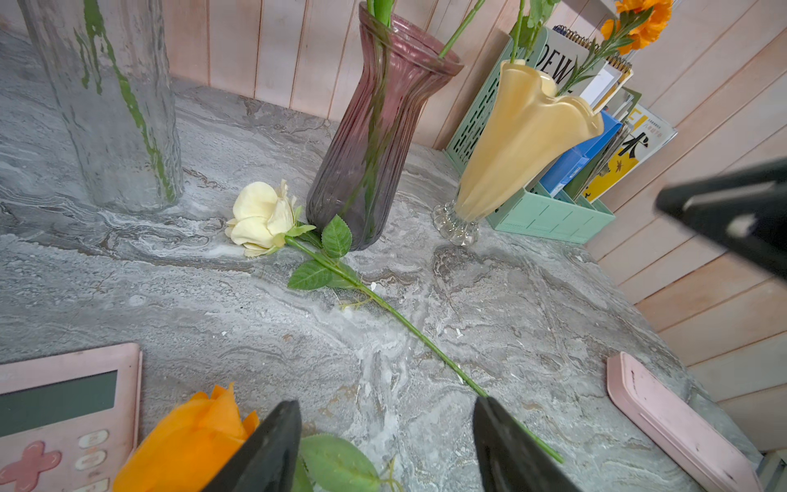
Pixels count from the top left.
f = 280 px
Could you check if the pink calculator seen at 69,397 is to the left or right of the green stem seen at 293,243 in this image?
Left

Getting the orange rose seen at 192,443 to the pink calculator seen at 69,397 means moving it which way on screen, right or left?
Left

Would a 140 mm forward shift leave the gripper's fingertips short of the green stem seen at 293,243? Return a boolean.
True

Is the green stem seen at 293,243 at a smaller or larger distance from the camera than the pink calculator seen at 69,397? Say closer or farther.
Farther

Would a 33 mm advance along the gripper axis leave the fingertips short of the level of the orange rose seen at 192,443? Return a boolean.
False

